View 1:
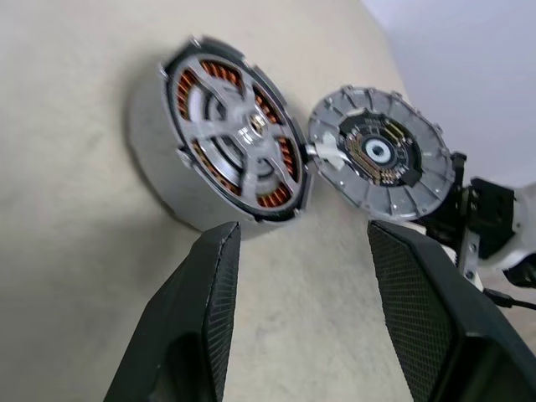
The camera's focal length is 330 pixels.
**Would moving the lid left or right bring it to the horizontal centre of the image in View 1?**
left

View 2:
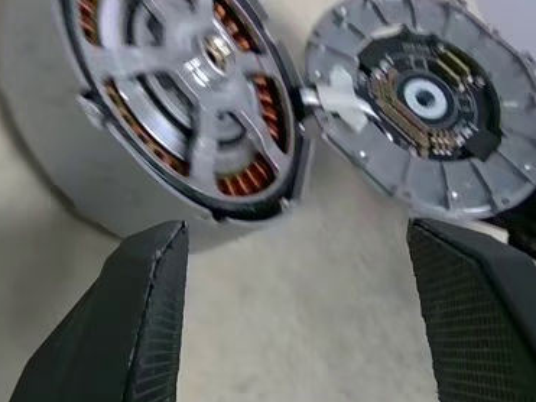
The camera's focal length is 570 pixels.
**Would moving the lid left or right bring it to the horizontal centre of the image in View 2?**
left

